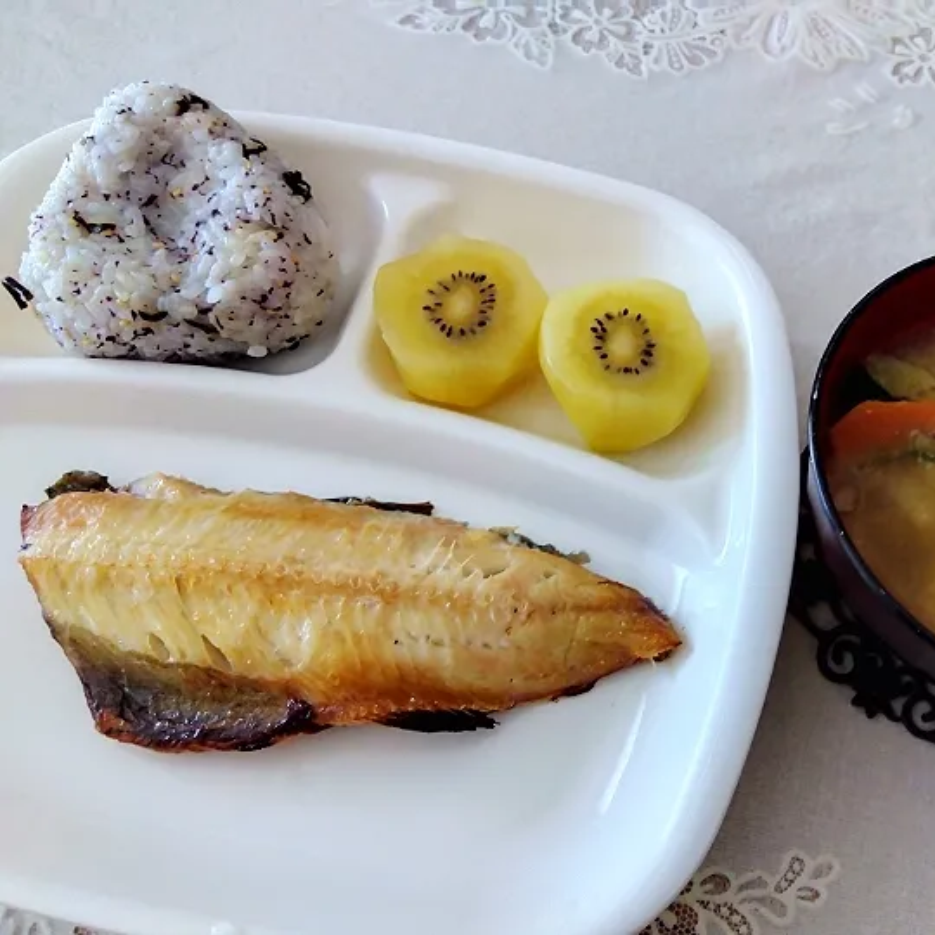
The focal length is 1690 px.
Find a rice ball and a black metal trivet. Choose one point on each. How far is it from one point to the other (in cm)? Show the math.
Rice ball: pixel (177, 238), depth ≈ 43.7 cm
Black metal trivet: pixel (892, 672), depth ≈ 40.2 cm
Offset in the image plane ≈ 21.0 cm
Depth offset = 43.7 - 40.2 = 3.5 cm
Straight-line distance = √(offset in the image plane² + depth offset²) = √(21.0² + 3.5²) = 21.3 cm
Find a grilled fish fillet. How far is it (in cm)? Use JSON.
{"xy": [310, 613], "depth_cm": 39.3}
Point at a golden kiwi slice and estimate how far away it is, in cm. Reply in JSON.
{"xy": [459, 319], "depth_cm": 43.0}
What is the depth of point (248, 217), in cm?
42.5
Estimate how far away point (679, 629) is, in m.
0.397
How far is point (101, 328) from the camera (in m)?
0.429
